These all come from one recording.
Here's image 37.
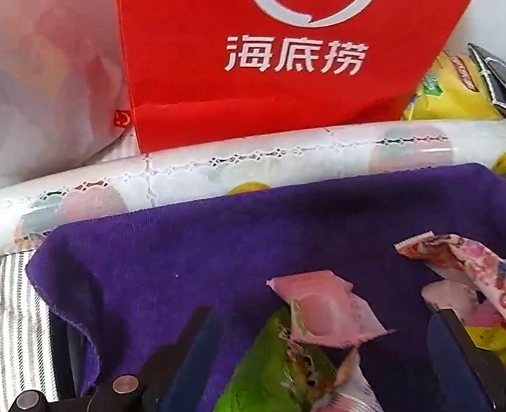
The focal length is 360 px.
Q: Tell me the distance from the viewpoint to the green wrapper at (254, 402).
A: 14.2 centimetres
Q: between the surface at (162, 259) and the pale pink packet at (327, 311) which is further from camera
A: the surface at (162, 259)
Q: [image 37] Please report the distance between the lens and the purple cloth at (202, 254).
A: 22.7 centimetres
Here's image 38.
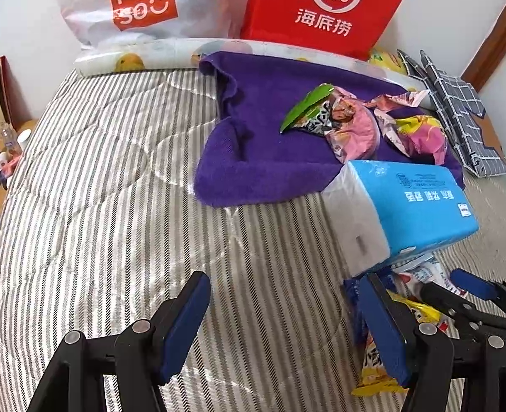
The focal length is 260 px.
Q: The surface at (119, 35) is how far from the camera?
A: 26.2 centimetres
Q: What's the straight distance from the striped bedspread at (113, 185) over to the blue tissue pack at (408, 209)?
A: 25.3 centimetres
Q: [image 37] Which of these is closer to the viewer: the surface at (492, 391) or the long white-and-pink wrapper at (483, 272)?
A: the surface at (492, 391)
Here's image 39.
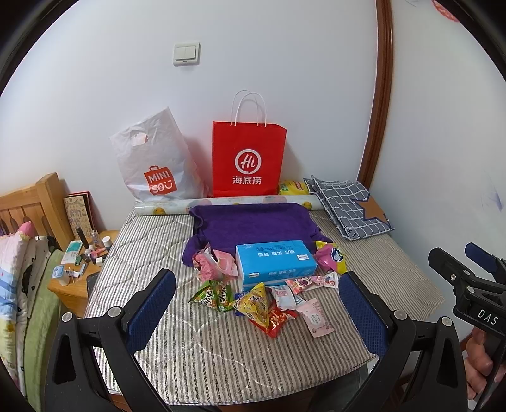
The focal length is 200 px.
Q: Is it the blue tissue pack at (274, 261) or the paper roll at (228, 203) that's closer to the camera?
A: the blue tissue pack
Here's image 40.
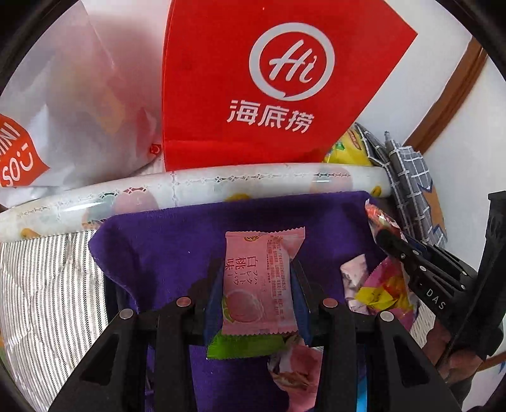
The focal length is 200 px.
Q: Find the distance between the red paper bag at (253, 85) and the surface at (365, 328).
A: 19.2 centimetres
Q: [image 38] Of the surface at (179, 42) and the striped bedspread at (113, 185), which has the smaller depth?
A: the striped bedspread at (113, 185)
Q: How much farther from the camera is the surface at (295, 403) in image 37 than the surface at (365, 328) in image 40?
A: 6.9 centimetres
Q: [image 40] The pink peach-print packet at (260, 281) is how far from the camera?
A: 10.3 centimetres
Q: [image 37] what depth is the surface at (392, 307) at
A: 21.8 centimetres
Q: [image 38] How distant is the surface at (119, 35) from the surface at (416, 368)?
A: 42.8 centimetres
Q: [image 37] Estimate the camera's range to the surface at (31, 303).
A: 20.5 centimetres
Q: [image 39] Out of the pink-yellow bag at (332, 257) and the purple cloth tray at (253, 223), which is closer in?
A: the pink-yellow bag
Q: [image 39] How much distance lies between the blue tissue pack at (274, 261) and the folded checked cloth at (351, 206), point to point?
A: 45.6 centimetres
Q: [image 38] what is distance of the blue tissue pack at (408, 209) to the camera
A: 17.6 centimetres
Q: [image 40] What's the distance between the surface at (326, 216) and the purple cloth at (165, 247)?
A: 19.4 centimetres
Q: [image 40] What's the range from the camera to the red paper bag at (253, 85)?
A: 14.9 centimetres
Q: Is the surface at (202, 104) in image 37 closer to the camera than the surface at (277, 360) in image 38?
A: no
